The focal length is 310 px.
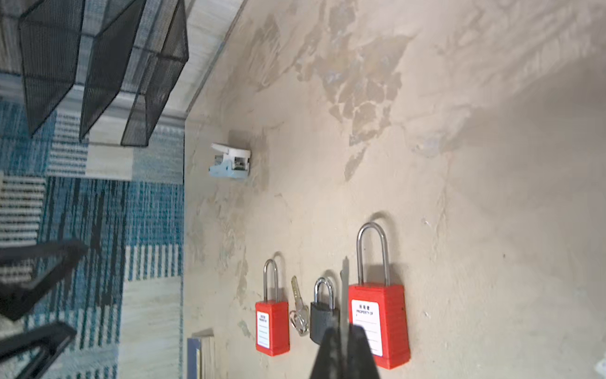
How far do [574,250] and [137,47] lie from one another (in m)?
0.70

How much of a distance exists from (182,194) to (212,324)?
386 millimetres

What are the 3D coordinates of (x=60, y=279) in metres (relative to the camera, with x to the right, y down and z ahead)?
(-0.185, 0.064, 0.277)

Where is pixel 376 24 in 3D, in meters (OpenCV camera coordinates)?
(0.061, -0.126, 0.245)

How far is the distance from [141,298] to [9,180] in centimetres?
32.4

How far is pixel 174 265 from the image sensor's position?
2.577 feet

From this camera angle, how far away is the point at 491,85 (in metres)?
0.16

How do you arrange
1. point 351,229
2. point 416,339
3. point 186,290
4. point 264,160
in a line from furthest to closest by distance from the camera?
point 186,290 > point 264,160 > point 351,229 > point 416,339

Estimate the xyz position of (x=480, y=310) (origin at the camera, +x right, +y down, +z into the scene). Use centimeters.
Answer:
(9.8, 6.2, 16.6)

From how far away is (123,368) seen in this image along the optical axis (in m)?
0.69

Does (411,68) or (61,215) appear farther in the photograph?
(61,215)

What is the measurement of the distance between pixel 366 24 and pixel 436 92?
0.330ft

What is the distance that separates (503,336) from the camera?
0.508 feet

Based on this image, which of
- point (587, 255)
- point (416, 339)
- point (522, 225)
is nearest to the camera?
point (587, 255)

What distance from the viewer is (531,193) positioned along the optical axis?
0.14 metres

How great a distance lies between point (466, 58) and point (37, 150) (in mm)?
836

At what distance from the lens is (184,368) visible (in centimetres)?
73.3

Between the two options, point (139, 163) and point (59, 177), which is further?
point (139, 163)

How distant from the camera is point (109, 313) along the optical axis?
0.70 m

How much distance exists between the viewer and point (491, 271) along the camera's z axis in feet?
0.53

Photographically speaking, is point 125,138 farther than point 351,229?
Yes

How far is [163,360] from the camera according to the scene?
728 mm
